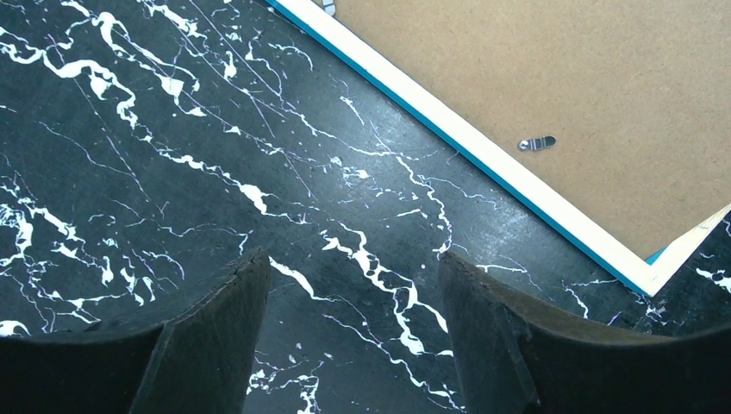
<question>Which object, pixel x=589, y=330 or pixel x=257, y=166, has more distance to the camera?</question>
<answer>pixel x=257, y=166</answer>
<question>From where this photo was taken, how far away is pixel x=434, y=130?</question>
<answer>The camera is 26.9 cm from pixel x=434, y=130.</answer>
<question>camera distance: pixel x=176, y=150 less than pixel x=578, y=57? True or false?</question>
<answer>False.</answer>
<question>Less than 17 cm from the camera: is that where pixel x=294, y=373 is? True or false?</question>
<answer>False.</answer>
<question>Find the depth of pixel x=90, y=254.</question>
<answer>Roughly 29.6 cm from the viewpoint.</answer>
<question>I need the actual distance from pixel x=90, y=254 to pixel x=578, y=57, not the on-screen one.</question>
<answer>About 38.9 cm, straight-line.</answer>
